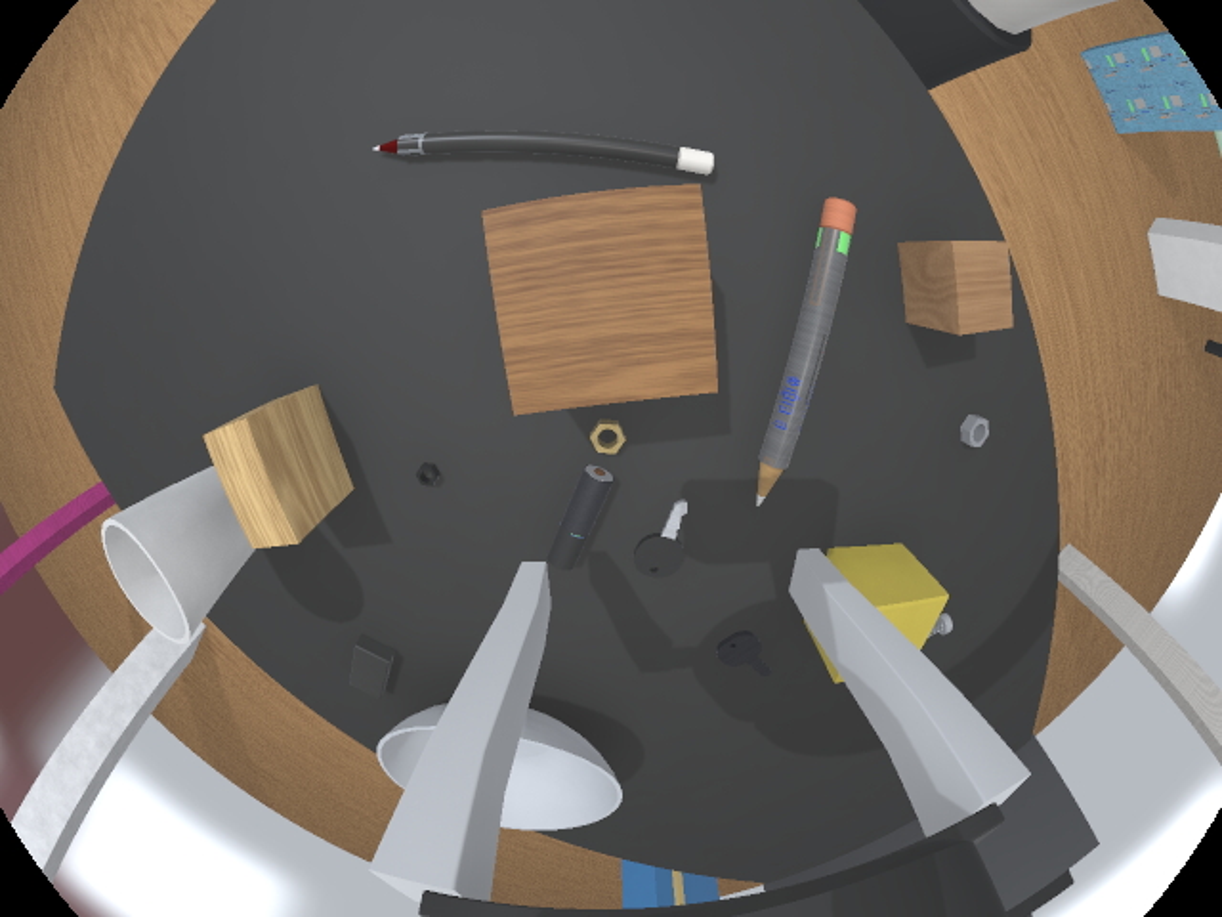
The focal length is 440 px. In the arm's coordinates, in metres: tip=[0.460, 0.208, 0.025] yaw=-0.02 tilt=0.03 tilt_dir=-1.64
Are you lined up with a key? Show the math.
Key: at (661, 547)
Going straight down, the gripper lands at: (658, 505)
Gap right in the image: about 0.002 m
Gap up in the image: about -0.022 m
Image right, in the arm's axes = (cos(yaw), sin(yaw)) = (cos(-0.02), sin(-0.02)) = (1.000, -0.020)
Image up, in the arm's axes = (-sin(yaw), cos(yaw)) = (0.020, 1.000)
Move = gap right * image right + gap up * image up = 0.002 * (1.000, -0.020) + (-0.022) * (0.020, 1.000) = (0.002, -0.022) m
Goal = tip + move = (0.460, 0.208) + (0.002, -0.022) = (0.462, 0.186) m
Distance to move = sqrt(0.002^2 + (-0.022)^2) = 0.022 m
Lined up (within 0.02 m)? 0.022 >= 0.02, so no
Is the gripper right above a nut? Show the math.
Nut: at (608, 426)
Going straight down, the gripper lands at: (658, 505)
Gap right in the image: about -0.023 m
Gap up in the image: about 0.041 m
Image right, in the arm's axes = (cos(yaw), sin(yaw)) = (cos(-0.02), sin(-0.02)) = (1.000, -0.020)
Image up, in the arm's axes = (-sin(yaw), cos(yaw)) = (0.020, 1.000)
Move = gap right * image right + gap up * image up = -0.023 * (1.000, -0.020) + 0.041 * (0.020, 1.000) = (-0.022, 0.041) m
Goal = tip + move = (0.460, 0.208) + (-0.022, 0.041) = (0.438, 0.249) m
Distance to move = sqrt((-0.022)^2 + 0.041^2) = 0.047 m
Lined up (within 0.02 m)? 0.047 >= 0.02, so no
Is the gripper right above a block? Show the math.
Block: at (890, 589)
Going straight down, the gripper lands at: (658, 505)
Gap right in the image: about 0.114 m
Gap up in the image: about -0.032 m
Image right, in the arm's axes = (cos(yaw), sin(yaw)) = (cos(-0.02), sin(-0.02)) = (1.000, -0.020)
Image up, in the arm's axes = (-sin(yaw), cos(yaw)) = (0.020, 1.000)
Move = gap right * image right + gap up * image up = 0.114 * (1.000, -0.020) + (-0.032) * (0.020, 1.000) = (0.113, -0.034) m
Goal = tip + move = (0.460, 0.208) + (0.113, -0.034) = (0.573, 0.174) m
Distance to move = sqrt(0.113^2 + (-0.034)^2) = 0.118 m
Lined up (within 0.02 m)? 0.118 >= 0.02, so no
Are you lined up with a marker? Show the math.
Marker: at (808, 341)
Going straight down, the gripper lands at: (658, 505)
Gap right in the image: about 0.059 m
Gap up in the image: about 0.079 m
Image right, in the arm's axes = (cos(yaw), sin(yaw)) = (cos(-0.02), sin(-0.02)) = (1.000, -0.020)
Image up, in the arm's axes = (-sin(yaw), cos(yaw)) = (0.020, 1.000)
Move = gap right * image right + gap up * image up = 0.059 * (1.000, -0.020) + 0.079 * (0.020, 1.000) = (0.061, 0.078) m
Goal = tip + move = (0.460, 0.208) + (0.061, 0.078) = (0.521, 0.286) m
Distance to move = sqrt(0.061^2 + 0.078^2) = 0.099 m
Lined up (within 0.02 m)? 0.099 >= 0.02, so no
